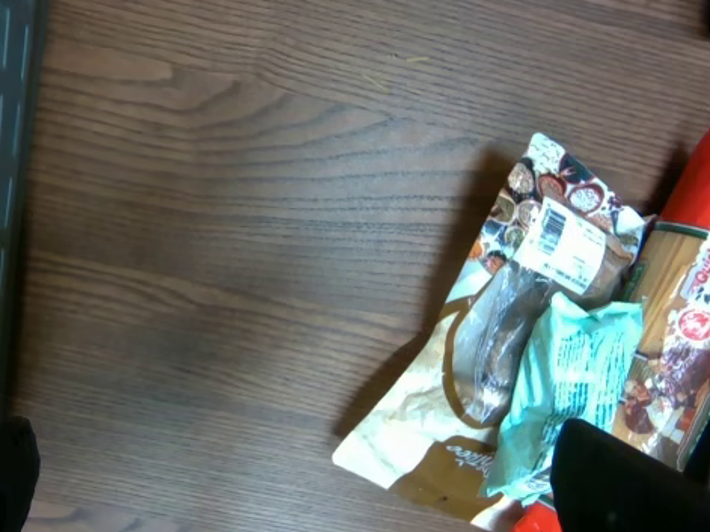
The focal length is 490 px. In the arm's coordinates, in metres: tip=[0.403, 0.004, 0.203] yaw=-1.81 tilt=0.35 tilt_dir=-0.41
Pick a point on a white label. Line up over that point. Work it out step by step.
White label: pixel (553, 228)
Going straight down, the gripper lands at: (266, 290)
Gap right in the picture ≈ 0.156 m
Gap up in the picture ≈ 0.041 m
Picture right, in the arm's axes = (cos(yaw), sin(yaw)) = (cos(-1.81), sin(-1.81)) = (-0.237, -0.972)
Picture up, in the arm's axes = (-sin(yaw), cos(yaw)) = (0.972, -0.237)
Move = gap right * picture right + gap up * picture up = 0.156 * (-0.237, -0.972) + 0.041 * (0.972, -0.237) = (0.003, -0.161) m
Goal = tip + move = (0.403, 0.004) + (0.003, -0.161) = (0.406, -0.157) m
Distance to move = sqrt(0.003^2 + (-0.161)^2) = 0.161 m
Already lined up (within 0.02 m)? 0.161 >= 0.02, so no
